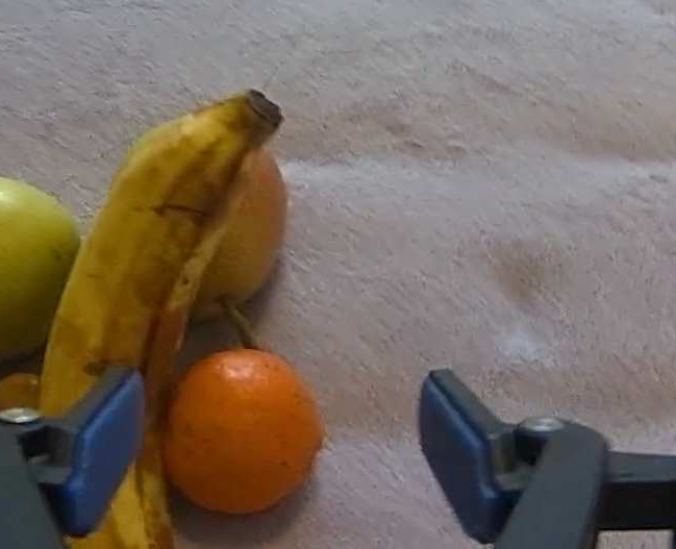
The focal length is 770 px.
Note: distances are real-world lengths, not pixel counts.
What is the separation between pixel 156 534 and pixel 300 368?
7.6 cm

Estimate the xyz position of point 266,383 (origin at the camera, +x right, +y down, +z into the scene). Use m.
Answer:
(-0.020, 0.030, 0.215)

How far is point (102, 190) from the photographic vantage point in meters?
0.29

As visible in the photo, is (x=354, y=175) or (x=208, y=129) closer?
(x=208, y=129)

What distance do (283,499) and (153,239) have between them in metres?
0.09

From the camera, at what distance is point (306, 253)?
0.912ft

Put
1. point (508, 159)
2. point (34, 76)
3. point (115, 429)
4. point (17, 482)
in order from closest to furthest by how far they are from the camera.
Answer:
point (17, 482) < point (115, 429) < point (508, 159) < point (34, 76)

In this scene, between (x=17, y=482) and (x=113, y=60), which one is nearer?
(x=17, y=482)

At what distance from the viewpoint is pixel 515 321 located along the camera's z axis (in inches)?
10.41

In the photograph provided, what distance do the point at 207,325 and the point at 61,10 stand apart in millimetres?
200

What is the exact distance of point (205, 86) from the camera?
0.33m

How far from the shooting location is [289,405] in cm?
21.4

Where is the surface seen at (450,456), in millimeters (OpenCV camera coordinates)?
(17, 27, 114)

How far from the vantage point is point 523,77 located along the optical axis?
330 millimetres

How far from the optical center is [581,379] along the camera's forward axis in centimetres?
25.2

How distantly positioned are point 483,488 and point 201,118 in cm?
13.2

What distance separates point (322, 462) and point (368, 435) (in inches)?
0.65

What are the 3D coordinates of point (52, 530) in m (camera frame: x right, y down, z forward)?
(-0.028, 0.026, 0.072)

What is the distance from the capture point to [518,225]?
0.29 meters

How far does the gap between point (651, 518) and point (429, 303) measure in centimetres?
17.5

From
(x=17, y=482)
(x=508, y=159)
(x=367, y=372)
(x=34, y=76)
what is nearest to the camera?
(x=17, y=482)

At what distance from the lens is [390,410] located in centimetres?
24.6
